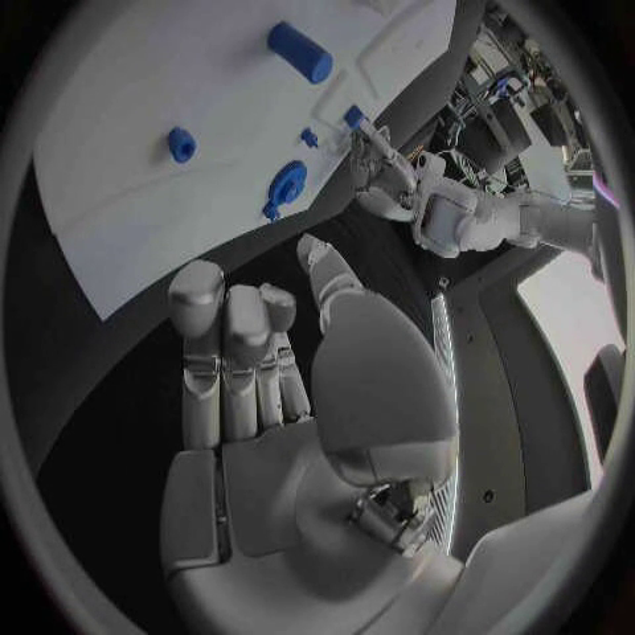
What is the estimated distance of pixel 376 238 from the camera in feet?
5.79

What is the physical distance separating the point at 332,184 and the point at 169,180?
15.56 inches

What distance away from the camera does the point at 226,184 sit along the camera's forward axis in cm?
14.0

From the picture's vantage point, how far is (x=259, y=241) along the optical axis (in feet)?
1.15

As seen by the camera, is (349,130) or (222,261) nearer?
(349,130)

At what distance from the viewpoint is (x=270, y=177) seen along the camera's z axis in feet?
0.61

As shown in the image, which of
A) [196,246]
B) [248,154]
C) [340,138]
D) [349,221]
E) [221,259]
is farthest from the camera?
[349,221]

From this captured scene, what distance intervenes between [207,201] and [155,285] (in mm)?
111

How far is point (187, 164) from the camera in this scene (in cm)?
8.7

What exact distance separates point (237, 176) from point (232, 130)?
0.05 meters

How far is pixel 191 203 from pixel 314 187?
0.25m

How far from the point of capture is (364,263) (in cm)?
146.1

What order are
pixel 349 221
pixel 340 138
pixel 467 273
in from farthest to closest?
pixel 467 273, pixel 349 221, pixel 340 138

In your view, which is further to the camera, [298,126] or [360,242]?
[360,242]

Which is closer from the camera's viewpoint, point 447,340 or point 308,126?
point 308,126

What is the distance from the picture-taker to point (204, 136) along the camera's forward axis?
81mm

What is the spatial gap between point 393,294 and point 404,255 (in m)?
0.83

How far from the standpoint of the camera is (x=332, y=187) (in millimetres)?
414

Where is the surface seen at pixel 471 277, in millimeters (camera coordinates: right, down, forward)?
(2276, -465, 1921)

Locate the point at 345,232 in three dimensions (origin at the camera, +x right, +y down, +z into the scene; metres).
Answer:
(0.285, -0.578, 1.423)

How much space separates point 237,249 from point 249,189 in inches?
5.30

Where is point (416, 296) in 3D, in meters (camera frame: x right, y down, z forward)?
(1.319, -0.212, 2.039)

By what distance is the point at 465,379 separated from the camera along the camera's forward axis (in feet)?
4.56
